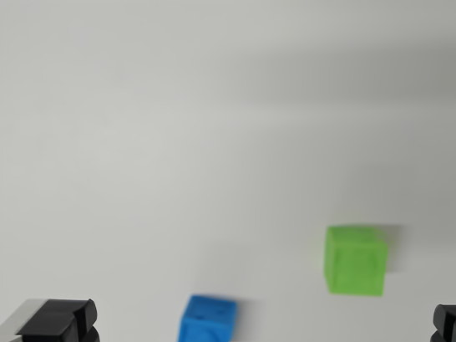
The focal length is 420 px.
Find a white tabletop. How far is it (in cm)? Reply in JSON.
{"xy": [250, 125], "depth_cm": 43.8}
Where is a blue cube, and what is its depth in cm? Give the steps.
Pixel: (205, 331)
Opposite edges: (180, 327), (232, 336)
Apparent size = sqrt((232 - 180)**2 + (336 - 327)**2) = 53 px
Physical size ~ 5.5 cm
Distance from the camera = focal length * physical size / apparent size = 420 * 5.5 / 53 = 43.6 cm
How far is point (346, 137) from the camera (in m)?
0.44
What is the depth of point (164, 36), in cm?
41.8
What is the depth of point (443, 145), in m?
0.44
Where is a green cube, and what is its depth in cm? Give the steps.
Pixel: (356, 259)
Opposite edges: (355, 227), (355, 295)
Apparent size = 295 - 227 = 68 px
Physical size ~ 7.2 cm
Distance from the camera = focal length * physical size / apparent size = 420 * 7.2 / 68 = 44.5 cm
